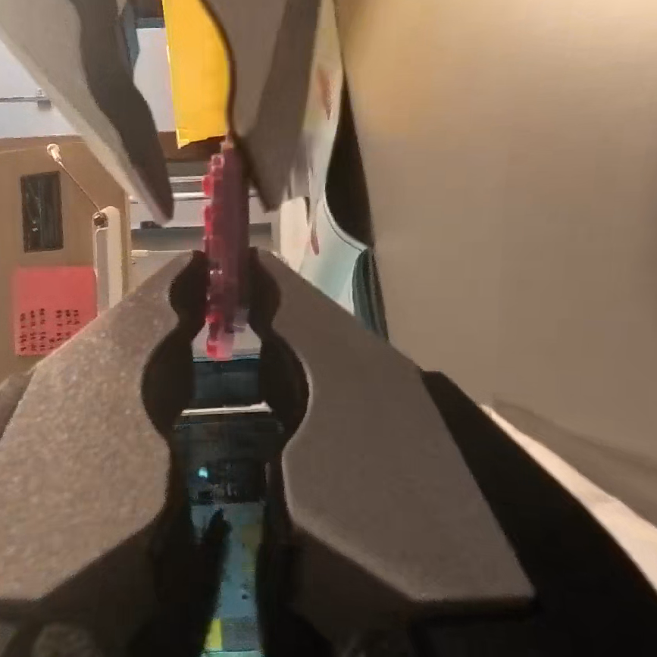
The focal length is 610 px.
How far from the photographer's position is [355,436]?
86 millimetres

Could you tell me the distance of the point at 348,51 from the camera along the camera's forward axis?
32.9 centimetres

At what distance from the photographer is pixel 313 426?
87 mm

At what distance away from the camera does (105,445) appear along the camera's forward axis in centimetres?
7.9

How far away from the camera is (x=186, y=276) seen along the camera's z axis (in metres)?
0.118

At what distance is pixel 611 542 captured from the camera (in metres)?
0.077

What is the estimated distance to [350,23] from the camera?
1.072 ft
